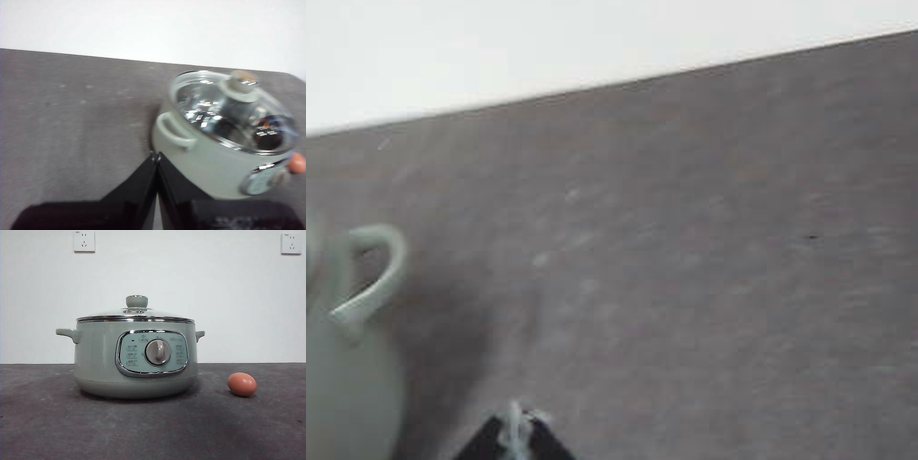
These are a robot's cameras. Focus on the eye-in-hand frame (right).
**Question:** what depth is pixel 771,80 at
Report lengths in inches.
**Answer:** 29.1 inches from the camera.

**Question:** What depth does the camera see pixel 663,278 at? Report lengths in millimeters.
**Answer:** Around 546 millimeters.

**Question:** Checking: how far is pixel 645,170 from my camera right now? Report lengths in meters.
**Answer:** 0.657 meters from the camera.

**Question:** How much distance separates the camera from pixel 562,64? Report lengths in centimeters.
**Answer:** I'd say 79.0 centimeters.

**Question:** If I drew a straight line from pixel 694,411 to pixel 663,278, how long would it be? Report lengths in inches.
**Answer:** I get 4.7 inches.

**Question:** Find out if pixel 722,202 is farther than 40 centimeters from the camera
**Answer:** yes

